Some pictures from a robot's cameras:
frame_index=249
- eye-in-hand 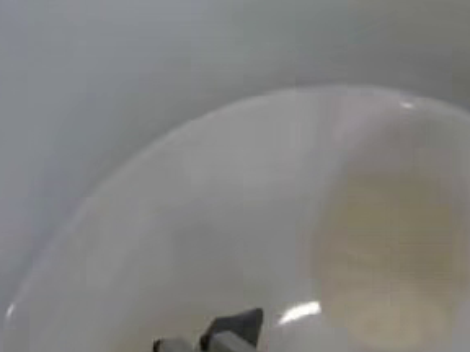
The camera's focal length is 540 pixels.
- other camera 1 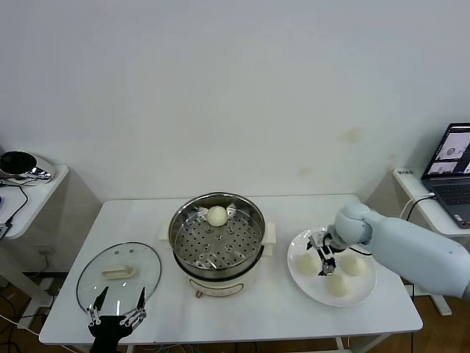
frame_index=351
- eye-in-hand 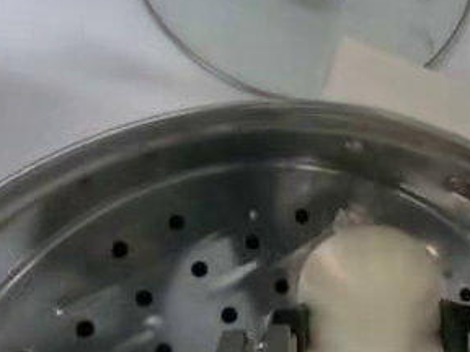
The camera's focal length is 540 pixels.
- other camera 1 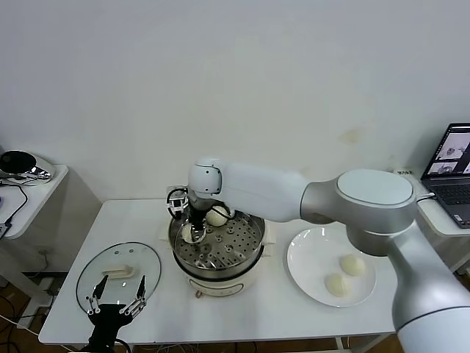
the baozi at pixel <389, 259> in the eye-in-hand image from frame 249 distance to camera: 26 cm.
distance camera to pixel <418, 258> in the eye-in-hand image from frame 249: 26 cm.
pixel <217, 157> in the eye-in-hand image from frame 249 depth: 25 cm.
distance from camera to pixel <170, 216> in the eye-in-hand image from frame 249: 25 cm.
